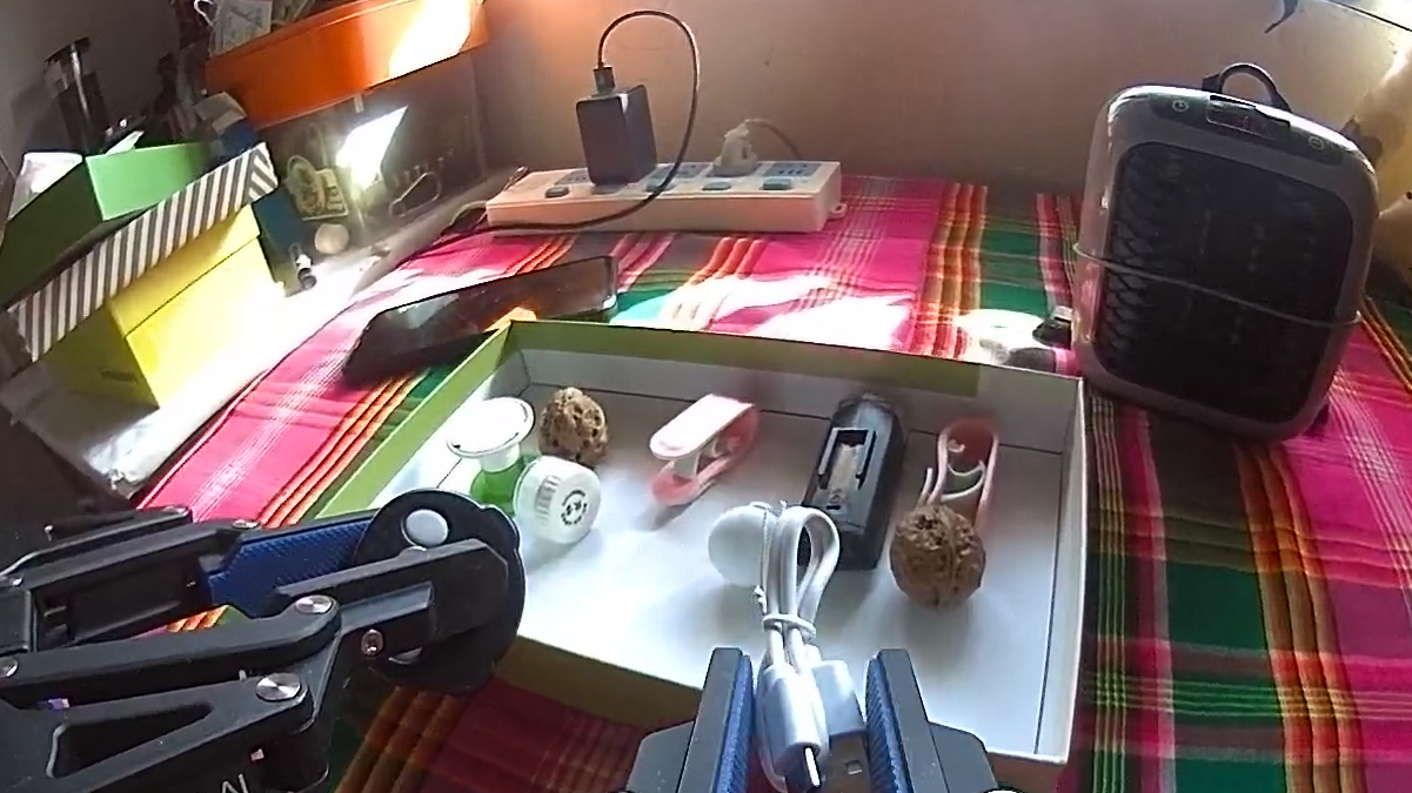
If the robot grabbed at the view's centre and missed the walnut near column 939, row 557, which way should the next attempt move, right or left? Return JSON.
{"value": "right"}

Where would you grab the walnut, its left or right side, to pull it in toward the middle of the image? Return JSON.
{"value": "left"}

